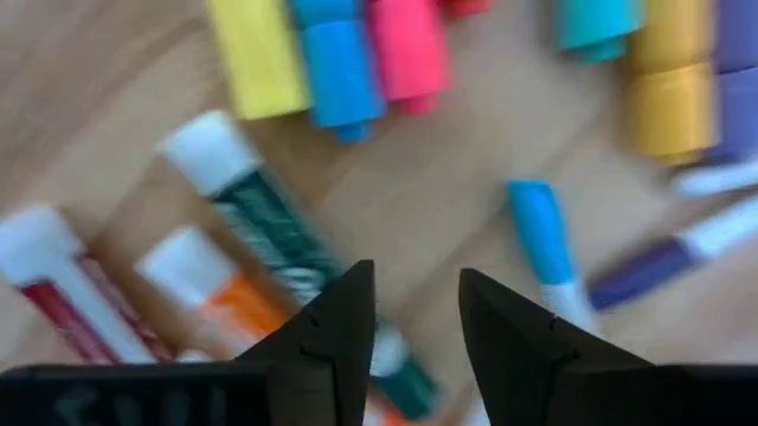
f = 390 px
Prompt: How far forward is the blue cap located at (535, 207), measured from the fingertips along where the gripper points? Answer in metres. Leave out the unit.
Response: 0.018

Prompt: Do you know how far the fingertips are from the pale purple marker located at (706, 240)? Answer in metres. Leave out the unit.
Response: 0.108

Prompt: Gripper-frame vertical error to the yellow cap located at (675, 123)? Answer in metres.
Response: 0.043 up

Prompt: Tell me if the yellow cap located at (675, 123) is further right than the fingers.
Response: Yes.

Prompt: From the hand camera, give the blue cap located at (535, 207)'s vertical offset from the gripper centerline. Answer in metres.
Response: 0.017 up

